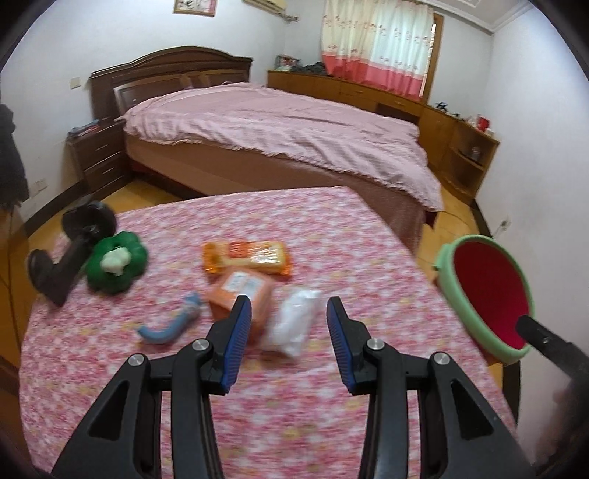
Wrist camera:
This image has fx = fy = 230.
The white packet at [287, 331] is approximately 0.032 m in width.
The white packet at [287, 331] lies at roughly 0.176 m from the camera.
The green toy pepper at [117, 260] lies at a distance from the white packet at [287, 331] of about 0.195 m.
